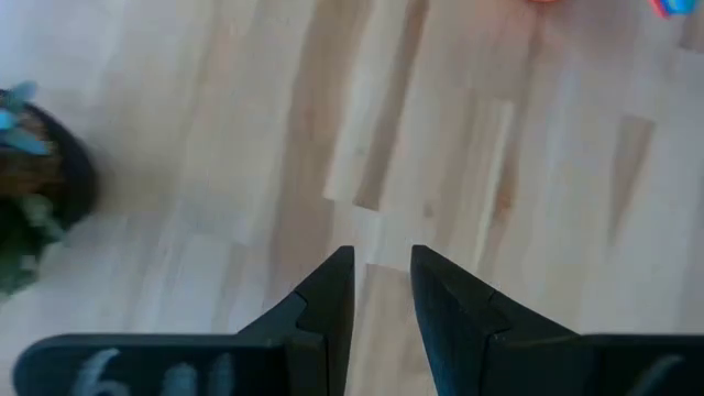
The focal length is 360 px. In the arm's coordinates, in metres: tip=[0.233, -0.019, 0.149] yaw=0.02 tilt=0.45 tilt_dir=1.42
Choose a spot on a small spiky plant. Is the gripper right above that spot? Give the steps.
Small spiky plant: pixel (30, 158)
Spot straight below the gripper: (351, 246)
Offset right in the image ~ -0.169 m
Offset up in the image ~ 0.046 m
Image right, in the arm's axes = (cos(yaw), sin(yaw)) = (cos(0.02), sin(0.02)) = (1.000, 0.020)
Image up, in the arm's axes = (-sin(yaw), cos(yaw)) = (-0.020, 1.000)
Move = offset right * image right + offset up * image up = -0.169 * (1.000, 0.020) + 0.046 * (-0.020, 1.000) = (-0.170, 0.043) m
Goal = tip + move = (0.233, -0.019) + (-0.170, 0.043) = (0.063, 0.024) m
Distance to move = sqrt((-0.170)**2 + 0.043**2) = 0.175 m
Lined up (within 0.02 m)? 0.175 >= 0.02, so no
